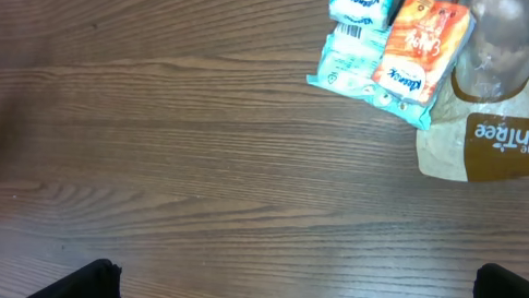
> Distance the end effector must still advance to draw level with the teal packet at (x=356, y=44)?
Estimated 25.3 centimetres.
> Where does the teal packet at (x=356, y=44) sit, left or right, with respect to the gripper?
Right for the teal packet at (x=356, y=44).
